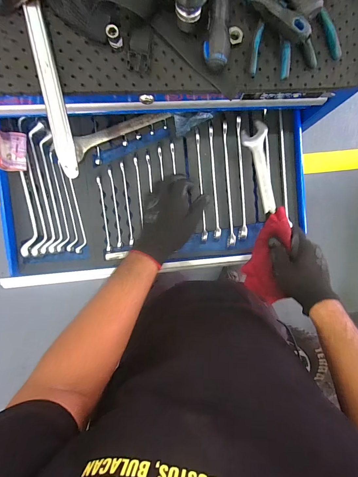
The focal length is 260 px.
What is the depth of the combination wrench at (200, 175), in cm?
52.6
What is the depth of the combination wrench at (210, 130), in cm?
52.4
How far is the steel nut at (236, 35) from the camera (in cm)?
35.7
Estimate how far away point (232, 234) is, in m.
0.52
